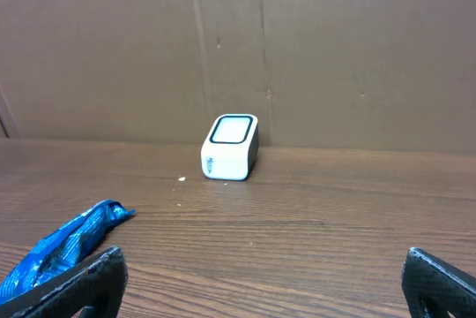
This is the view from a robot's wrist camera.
end effector to the blue packet axial (centimetres):
19.3
the blue packet side-to-side offset (centimetres):
23.8 left
